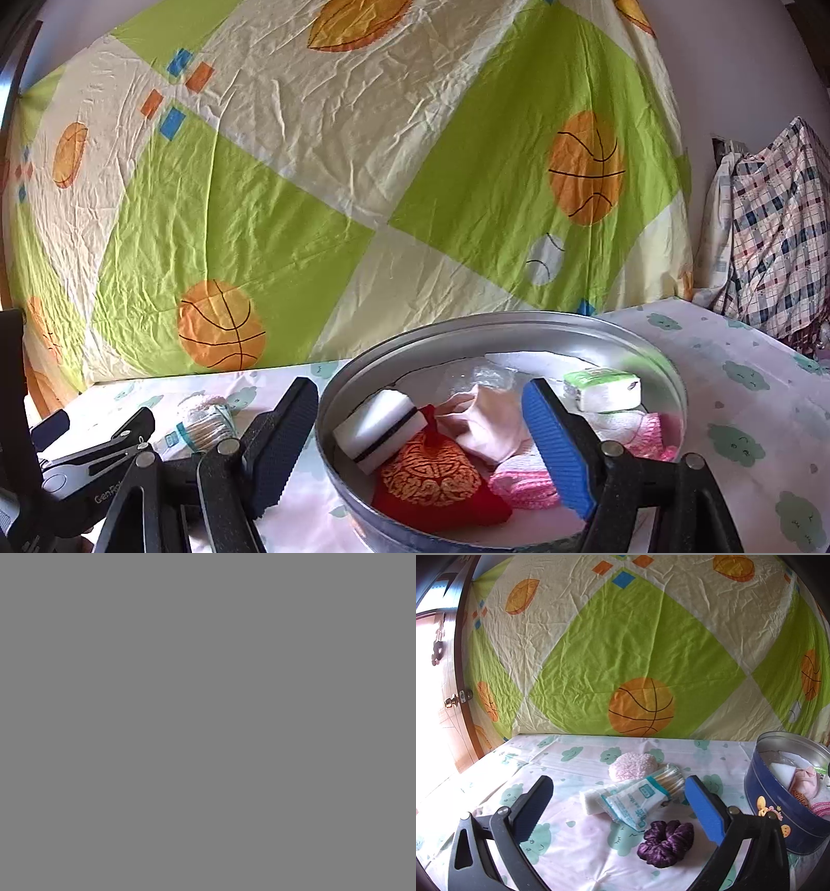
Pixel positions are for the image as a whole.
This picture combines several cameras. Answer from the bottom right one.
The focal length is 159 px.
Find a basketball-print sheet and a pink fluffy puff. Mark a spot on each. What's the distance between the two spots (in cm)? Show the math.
Basketball-print sheet: at (623, 645), depth ~ 27.9 cm
Pink fluffy puff: at (633, 770), depth ~ 23.2 cm
Offset across the image ~ 22.7 cm
Depth offset = 27.9 - 23.2 = 4.7 cm
Straight-line distance = sqrt(offset across the image**2 + depth offset**2) = sqrt(22.7**2 + 4.7**2) = 23.2 cm
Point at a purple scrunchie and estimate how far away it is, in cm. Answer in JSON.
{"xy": [665, 843], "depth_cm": 12.3}
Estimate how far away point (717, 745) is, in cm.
32.2
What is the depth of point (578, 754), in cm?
35.3
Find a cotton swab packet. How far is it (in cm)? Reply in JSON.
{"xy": [649, 793], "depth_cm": 17.4}
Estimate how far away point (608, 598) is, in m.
0.239
